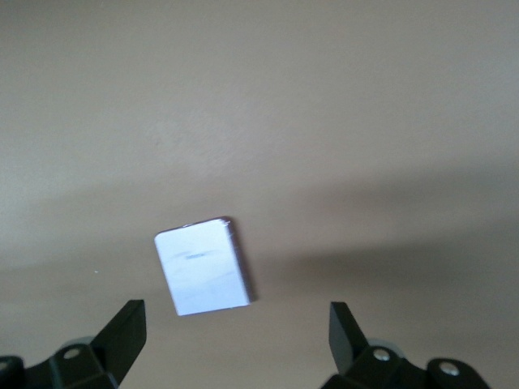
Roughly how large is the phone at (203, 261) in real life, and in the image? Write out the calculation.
Physical size: about 8.5 cm
Opposite edges: (193, 223), (217, 309)
Size in pixels = sqrt((217 - 193)^2 + (309 - 223)^2) = 89 px
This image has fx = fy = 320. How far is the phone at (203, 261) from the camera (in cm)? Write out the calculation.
Distance from the camera = focal length * physical size / size in pixels = 320 * 8.5 / 89 = 30.6 cm
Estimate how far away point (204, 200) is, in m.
0.301
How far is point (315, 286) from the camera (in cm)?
29.0
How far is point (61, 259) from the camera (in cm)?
33.7
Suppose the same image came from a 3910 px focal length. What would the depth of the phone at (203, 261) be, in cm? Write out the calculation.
Distance from the camera = focal length * physical size / size in pixels = 3910 * 8.5 / 89 = 373.4 cm
